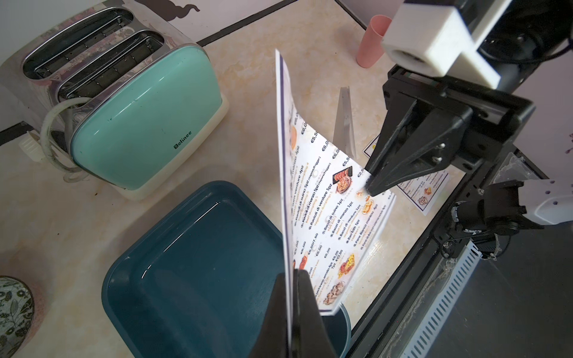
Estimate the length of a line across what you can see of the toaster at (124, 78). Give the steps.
Physical span ≈ 22.0 cm
Opposite edges: (62, 147), (172, 26)
Span in the image = √((172 − 62)² + (147 − 26)²) = 164 px
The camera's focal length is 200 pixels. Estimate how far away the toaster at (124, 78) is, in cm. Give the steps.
Depth = focal length × physical span / span in the image = 200 × 22.0 / 164 = 26.8 cm
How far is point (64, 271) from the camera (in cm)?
34.9
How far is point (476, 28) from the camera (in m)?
0.10
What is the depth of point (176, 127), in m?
0.36
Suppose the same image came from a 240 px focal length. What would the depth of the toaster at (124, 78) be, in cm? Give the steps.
Depth = focal length × physical span / span in the image = 240 × 22.0 / 164 = 32.2 cm
